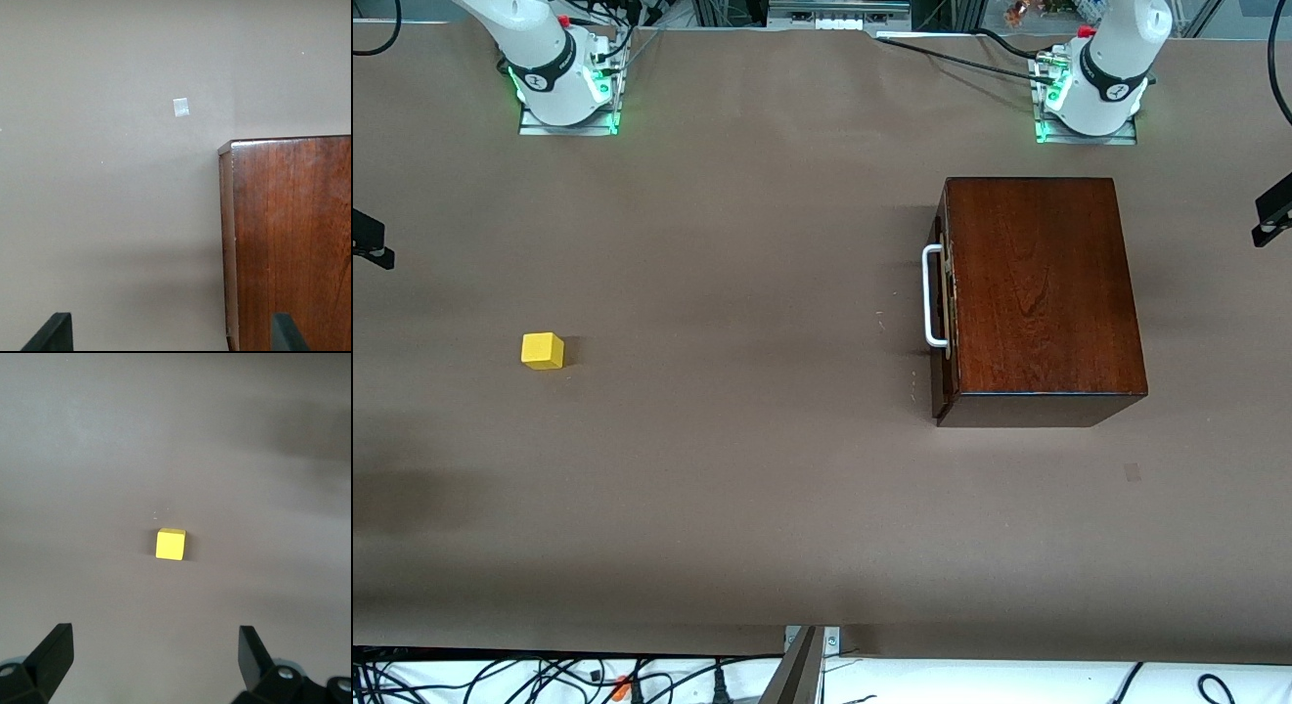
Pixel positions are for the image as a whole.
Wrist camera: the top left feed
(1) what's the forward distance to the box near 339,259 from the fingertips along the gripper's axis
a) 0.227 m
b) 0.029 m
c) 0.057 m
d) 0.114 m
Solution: a
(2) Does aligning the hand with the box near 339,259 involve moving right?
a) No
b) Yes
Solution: b
